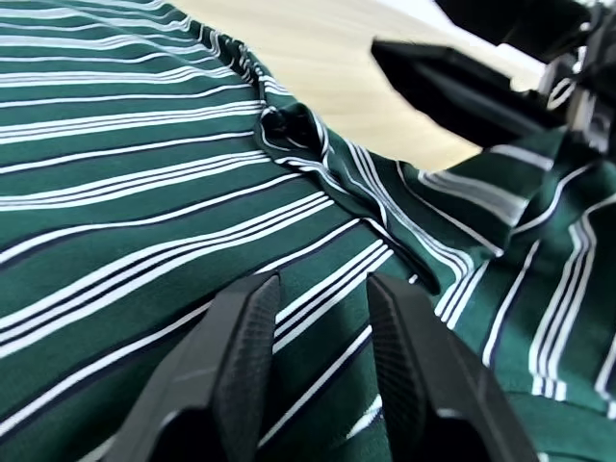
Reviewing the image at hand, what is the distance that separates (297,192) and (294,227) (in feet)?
0.084

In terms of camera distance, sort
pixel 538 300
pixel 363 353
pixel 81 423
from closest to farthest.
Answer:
pixel 81 423
pixel 363 353
pixel 538 300

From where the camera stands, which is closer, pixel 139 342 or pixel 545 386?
pixel 139 342

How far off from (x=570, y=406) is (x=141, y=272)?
17.8 centimetres

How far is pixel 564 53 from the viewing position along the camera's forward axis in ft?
0.453

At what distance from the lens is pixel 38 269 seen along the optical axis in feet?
0.284

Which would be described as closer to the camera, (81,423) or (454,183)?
(81,423)

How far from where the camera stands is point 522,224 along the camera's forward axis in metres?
0.144

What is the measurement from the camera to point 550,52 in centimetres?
14.2

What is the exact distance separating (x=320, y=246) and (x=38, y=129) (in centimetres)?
12.7

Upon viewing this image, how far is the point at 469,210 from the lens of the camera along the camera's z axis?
147 mm

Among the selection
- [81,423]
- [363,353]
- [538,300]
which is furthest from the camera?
[538,300]

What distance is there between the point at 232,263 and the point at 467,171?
0.121 metres

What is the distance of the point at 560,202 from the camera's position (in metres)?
0.138

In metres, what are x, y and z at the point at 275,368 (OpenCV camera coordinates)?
(-0.012, 0.040, 0.097)

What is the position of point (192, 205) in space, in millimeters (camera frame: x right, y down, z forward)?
(-51, -19, 124)

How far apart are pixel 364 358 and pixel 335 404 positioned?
0.018m

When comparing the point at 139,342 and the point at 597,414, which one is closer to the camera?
the point at 139,342

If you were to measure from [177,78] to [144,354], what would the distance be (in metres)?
0.170

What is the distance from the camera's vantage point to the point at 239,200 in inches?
5.32

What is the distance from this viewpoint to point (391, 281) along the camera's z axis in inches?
3.32

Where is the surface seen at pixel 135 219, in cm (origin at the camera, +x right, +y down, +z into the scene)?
(-6.7, -1.1, 11.0)

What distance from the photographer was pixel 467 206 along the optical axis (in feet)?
0.485
